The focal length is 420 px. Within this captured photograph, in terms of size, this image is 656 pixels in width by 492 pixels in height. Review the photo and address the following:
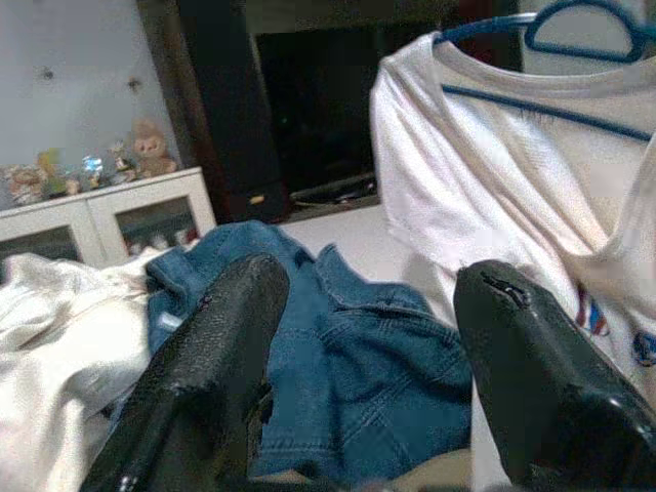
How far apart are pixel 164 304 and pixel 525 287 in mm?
431

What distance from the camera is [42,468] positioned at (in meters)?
0.28

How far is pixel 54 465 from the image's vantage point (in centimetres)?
28.3

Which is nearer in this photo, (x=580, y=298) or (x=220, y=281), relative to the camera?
(x=220, y=281)

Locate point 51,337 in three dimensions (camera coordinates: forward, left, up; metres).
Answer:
(0.384, 0.259, -0.084)

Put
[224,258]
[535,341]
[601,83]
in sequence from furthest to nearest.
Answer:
1. [224,258]
2. [601,83]
3. [535,341]

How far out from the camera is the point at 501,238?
0.36 metres

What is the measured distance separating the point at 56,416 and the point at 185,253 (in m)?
0.23

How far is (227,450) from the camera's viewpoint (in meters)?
0.07

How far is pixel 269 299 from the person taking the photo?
0.297ft

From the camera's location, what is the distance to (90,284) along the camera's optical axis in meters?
0.60

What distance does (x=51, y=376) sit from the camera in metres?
0.32

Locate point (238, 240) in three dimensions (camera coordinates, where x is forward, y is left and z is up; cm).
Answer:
(49.7, 11.2, 0.7)

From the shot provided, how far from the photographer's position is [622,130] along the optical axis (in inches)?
11.57

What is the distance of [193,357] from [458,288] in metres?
0.07

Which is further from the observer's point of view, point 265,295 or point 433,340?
point 433,340
